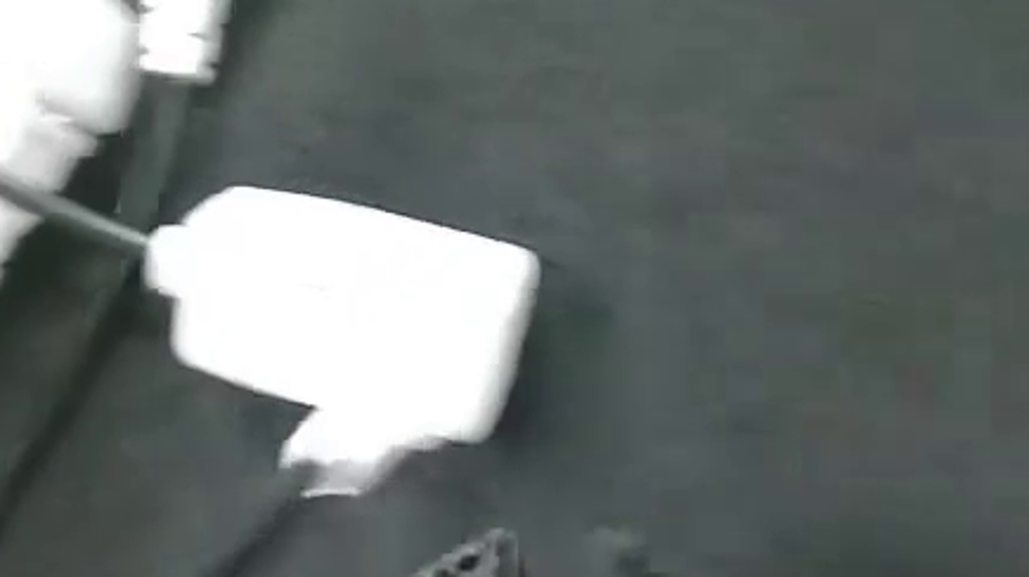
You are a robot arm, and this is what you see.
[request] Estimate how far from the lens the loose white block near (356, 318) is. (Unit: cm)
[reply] 16
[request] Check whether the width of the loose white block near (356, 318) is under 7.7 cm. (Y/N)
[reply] Y
